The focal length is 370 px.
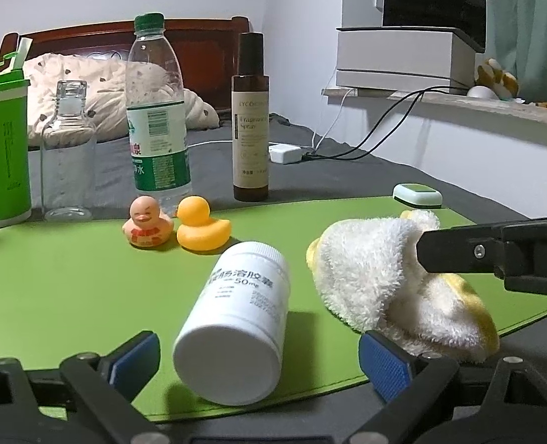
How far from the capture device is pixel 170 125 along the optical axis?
355 mm

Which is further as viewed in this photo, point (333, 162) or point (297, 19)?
point (297, 19)

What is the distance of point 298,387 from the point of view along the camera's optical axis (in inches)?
6.21

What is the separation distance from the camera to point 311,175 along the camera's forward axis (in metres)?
0.577

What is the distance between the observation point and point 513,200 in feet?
1.522

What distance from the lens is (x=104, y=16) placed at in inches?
67.97

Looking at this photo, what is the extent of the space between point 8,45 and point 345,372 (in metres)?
2.348

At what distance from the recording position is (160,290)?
238mm

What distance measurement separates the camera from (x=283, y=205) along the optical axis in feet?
1.407

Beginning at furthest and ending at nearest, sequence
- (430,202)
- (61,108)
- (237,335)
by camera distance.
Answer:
(430,202) > (61,108) > (237,335)

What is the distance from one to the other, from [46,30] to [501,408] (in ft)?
7.847

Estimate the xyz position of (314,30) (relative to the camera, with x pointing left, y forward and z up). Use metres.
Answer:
(-0.149, 1.186, 0.677)

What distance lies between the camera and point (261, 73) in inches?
15.83

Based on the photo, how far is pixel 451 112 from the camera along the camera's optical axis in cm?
58.4

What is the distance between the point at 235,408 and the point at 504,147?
0.526 m

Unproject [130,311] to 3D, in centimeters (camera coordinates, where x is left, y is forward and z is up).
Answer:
(8.7, 21.0, -5.4)

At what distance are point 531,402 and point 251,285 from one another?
120 mm

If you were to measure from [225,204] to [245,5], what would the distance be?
1945mm

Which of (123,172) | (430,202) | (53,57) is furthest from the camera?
(53,57)

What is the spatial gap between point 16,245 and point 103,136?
2.565ft

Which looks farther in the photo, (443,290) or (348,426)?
(443,290)

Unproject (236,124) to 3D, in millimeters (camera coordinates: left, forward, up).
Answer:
(43, 418, 113)

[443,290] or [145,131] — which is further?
[145,131]
